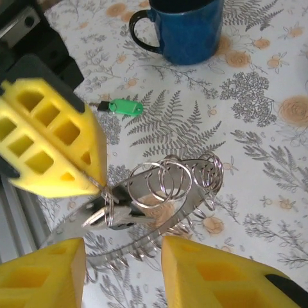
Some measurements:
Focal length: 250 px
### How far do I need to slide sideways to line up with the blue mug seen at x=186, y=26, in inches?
right: 3.1

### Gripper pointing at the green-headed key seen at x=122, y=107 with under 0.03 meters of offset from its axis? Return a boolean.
true

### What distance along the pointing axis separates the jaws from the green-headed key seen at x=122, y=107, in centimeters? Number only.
26.8

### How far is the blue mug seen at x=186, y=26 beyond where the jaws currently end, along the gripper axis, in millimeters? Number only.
255

